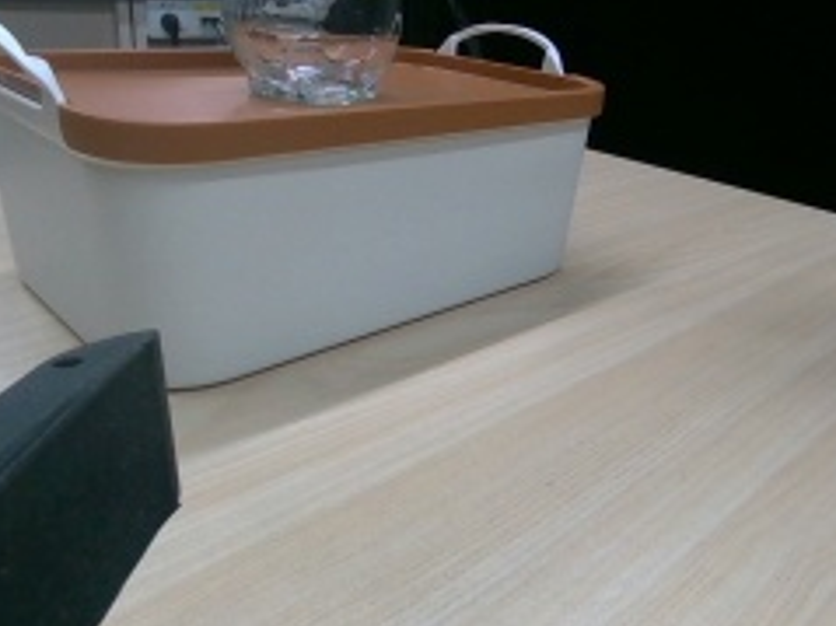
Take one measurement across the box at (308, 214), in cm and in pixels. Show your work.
Physical span ≈ 25.5 cm
Edges: (1, 196), (563, 230)
Span in the image = sqrt((563 - 1)^2 + (230 - 196)^2) = 563 px
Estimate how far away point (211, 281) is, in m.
0.26
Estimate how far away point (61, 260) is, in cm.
28.8
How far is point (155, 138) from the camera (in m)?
0.23
